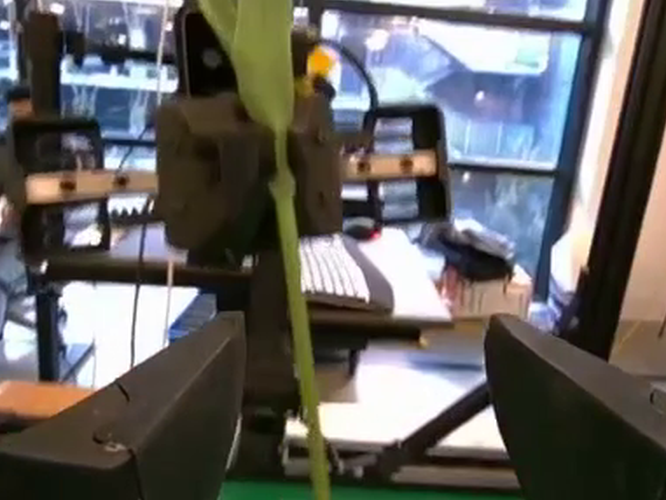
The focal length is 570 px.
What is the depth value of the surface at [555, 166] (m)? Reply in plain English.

Somewhere near 3.554 m.

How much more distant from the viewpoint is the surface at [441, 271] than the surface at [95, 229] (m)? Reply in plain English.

Depth difference is 3.158 m.

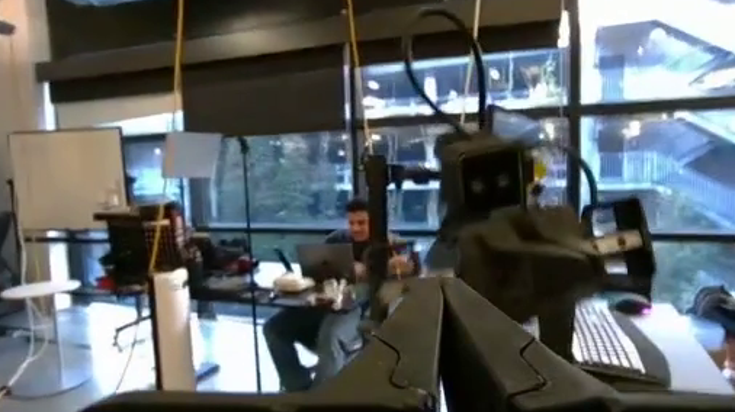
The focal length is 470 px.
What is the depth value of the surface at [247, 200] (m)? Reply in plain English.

Somewhere near 3.725 m.

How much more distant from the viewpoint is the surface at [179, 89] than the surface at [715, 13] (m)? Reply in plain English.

Depth difference is 1.035 m.

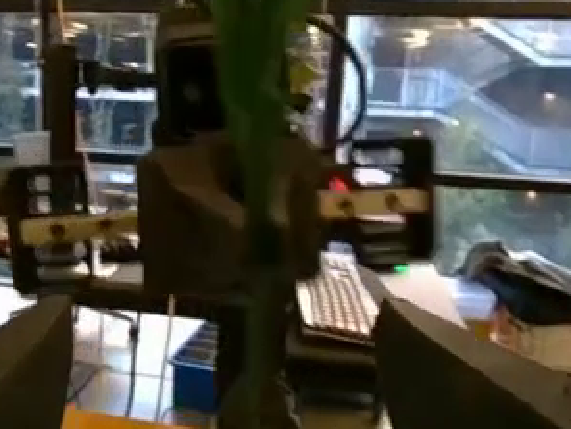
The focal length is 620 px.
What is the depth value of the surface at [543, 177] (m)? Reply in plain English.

Somewhere near 3.467 m.

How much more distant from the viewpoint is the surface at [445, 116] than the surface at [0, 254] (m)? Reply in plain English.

Depth difference is 1.494 m.

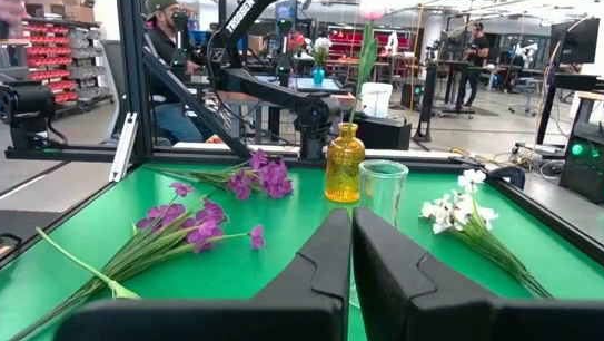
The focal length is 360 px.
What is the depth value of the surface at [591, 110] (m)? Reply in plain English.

Somewhere near 3.208 m.

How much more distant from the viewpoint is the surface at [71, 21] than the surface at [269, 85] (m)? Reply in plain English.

Depth difference is 3.888 m.

